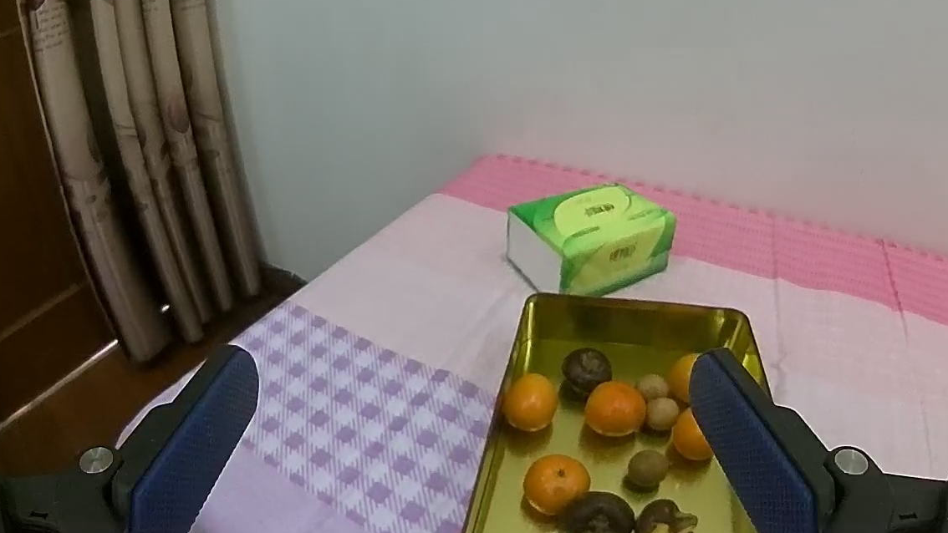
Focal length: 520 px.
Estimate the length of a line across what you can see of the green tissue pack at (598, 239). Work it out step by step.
Physical span ~ 16.5 cm
Opposite edges: (509, 260), (676, 222)
Span in pixels = sqrt((676 - 509)**2 + (260 - 222)**2) = 171 px
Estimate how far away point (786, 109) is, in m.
0.520
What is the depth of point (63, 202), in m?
0.792
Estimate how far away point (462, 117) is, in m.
0.763
